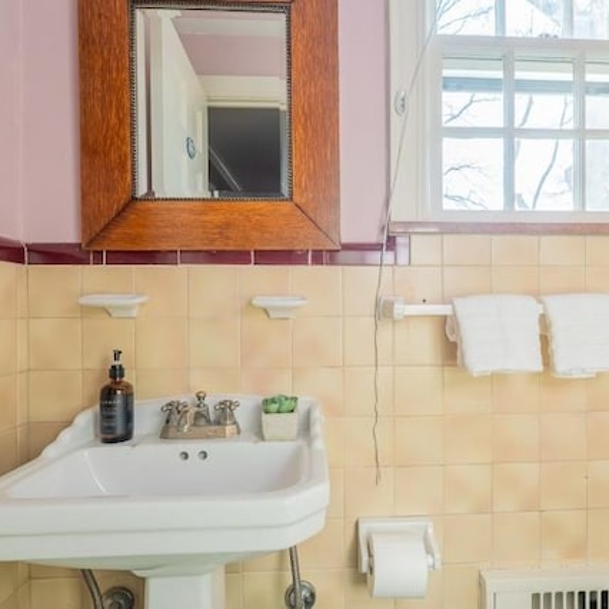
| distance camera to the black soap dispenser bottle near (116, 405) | 4.1 ft. |
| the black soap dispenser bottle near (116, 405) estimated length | 0.6 ft. |
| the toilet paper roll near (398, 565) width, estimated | 0.4 ft. |
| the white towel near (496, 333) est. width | 0.7 ft. |
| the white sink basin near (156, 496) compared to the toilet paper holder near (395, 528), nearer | The white sink basin. |
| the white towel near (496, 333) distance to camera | 4.2 ft. |
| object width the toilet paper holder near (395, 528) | 0.6 ft. |
